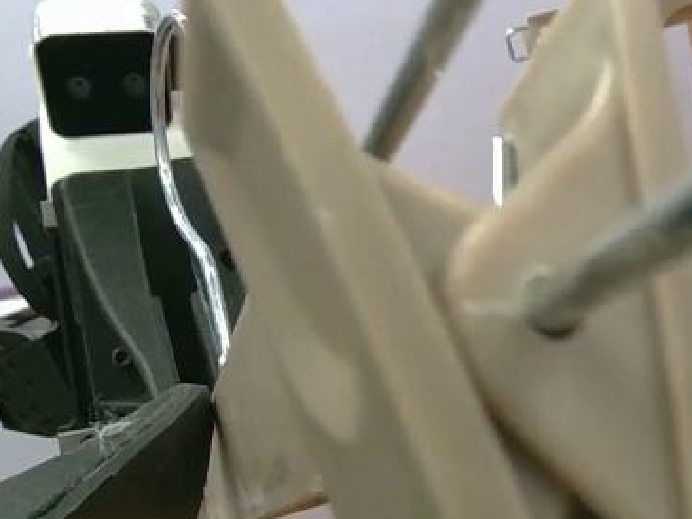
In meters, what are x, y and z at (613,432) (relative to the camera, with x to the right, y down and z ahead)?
(0.021, 0.014, 0.062)

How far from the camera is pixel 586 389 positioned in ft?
0.207

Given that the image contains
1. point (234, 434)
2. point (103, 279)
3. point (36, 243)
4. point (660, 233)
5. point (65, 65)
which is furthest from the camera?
point (36, 243)

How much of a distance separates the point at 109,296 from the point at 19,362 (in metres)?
0.170

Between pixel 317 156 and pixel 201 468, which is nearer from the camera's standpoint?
pixel 317 156

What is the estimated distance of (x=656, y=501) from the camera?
0.061 meters

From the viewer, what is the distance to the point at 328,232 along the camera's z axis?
6.3cm

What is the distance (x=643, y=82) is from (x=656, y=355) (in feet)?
0.072

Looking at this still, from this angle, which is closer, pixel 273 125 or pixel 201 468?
pixel 273 125

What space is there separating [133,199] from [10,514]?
7.68 inches

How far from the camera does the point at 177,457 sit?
0.425 ft

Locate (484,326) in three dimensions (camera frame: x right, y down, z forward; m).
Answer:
(0.011, 0.005, 0.065)

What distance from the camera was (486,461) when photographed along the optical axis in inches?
2.39

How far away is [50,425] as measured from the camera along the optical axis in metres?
0.401

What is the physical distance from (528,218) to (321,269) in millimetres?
18

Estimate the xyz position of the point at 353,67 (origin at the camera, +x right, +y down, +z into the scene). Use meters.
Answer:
(0.009, -0.174, 0.753)

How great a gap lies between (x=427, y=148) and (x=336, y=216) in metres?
0.716

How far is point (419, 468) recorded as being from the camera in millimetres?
61

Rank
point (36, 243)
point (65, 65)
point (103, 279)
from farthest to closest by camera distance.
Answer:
point (36, 243), point (65, 65), point (103, 279)

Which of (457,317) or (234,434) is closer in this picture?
(457,317)

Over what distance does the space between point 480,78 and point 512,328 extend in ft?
2.350

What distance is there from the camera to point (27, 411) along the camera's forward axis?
40.9cm

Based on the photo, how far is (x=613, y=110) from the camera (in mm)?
65
